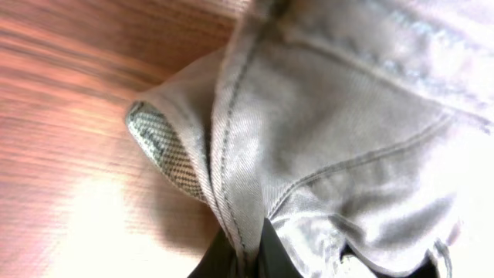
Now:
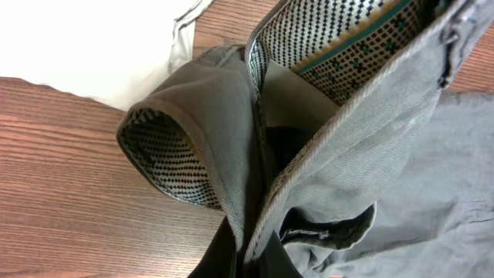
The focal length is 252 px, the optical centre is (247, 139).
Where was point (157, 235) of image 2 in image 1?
out of view
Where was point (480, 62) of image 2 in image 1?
out of view
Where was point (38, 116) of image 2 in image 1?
out of view
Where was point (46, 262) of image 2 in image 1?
out of view
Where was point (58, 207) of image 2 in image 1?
out of view
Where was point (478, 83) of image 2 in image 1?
out of view
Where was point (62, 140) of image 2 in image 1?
out of view
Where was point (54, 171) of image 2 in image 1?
out of view
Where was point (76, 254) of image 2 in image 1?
out of view
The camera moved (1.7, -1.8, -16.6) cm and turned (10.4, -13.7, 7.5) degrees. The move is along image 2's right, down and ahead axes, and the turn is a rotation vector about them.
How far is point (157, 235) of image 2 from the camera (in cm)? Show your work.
Same point in image 1: out of view, so can't triangulate
Estimated depth ~ 28.9 cm
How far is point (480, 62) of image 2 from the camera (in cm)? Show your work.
Same point in image 1: out of view, so can't triangulate
Estimated depth ~ 32.3 cm
